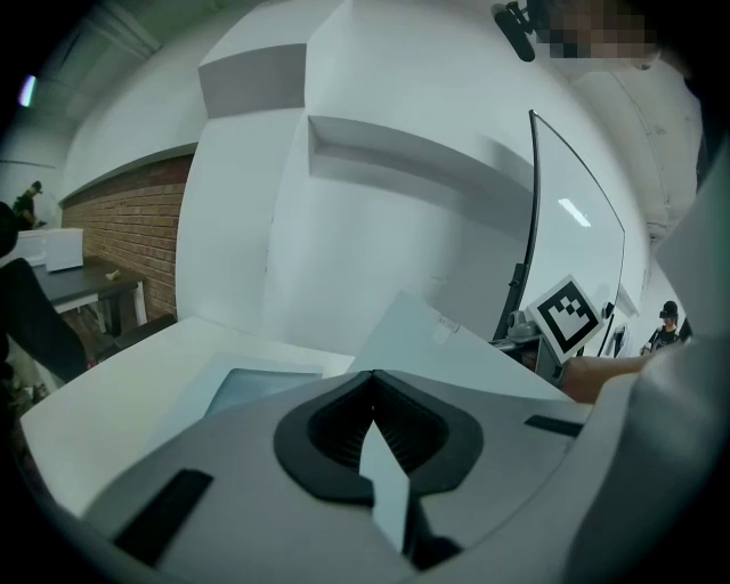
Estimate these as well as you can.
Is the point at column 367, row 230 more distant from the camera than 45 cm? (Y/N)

Y.

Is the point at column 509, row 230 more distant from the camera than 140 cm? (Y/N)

N.

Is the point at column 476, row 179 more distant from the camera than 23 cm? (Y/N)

Y.

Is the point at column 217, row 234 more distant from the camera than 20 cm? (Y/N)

Y.

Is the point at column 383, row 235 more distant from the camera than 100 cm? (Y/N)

N.

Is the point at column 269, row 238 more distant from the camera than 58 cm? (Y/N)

N.

